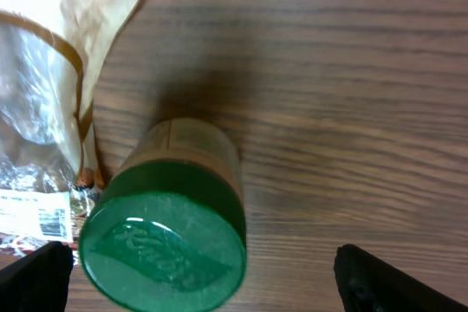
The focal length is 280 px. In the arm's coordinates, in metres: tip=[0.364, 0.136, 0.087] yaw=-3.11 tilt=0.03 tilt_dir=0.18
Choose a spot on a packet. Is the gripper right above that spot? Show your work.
Packet: at (22, 50)
Spot straight below the gripper: (208, 246)
Error right in the picture ~ -0.091 m
Error up in the picture ~ 0.061 m
Picture right, in the arm's axes = (cos(yaw), sin(yaw)) = (cos(-3.11), sin(-3.11)) = (-1.000, -0.032)
Picture up, in the arm's axes = (-sin(yaw), cos(yaw)) = (0.032, -1.000)
Move = error right * picture right + error up * picture up = -0.091 * (-1.000, -0.032) + 0.061 * (0.032, -1.000) = (0.093, -0.058) m
New position = tip + move = (0.364, 0.136) + (0.093, -0.058) = (0.457, 0.078) m
Distance to move = sqrt(0.093**2 + (-0.058)**2) = 0.110 m
Lined up (within 0.02 m)? 0.110 >= 0.02, so no
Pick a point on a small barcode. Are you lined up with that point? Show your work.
Small barcode: at (52, 219)
Spot straight below the gripper: (208, 246)
Error right in the picture ~ -0.096 m
Error up in the picture ~ -0.035 m (measured in the arm's xy plane; from this camera angle, the point appears above the landing spot)
Picture right, in the arm's axes = (cos(yaw), sin(yaw)) = (cos(-3.11), sin(-3.11)) = (-1.000, -0.032)
Picture up, in the arm's axes = (-sin(yaw), cos(yaw)) = (0.032, -1.000)
Move = error right * picture right + error up * picture up = -0.096 * (-1.000, -0.032) + (-0.035) * (0.032, -1.000) = (0.095, 0.038) m
New position = tip + move = (0.364, 0.136) + (0.095, 0.038) = (0.459, 0.174) m
Distance to move = sqrt(0.095**2 + 0.038**2) = 0.102 m
Lined up (within 0.02 m)? 0.102 >= 0.02, so no
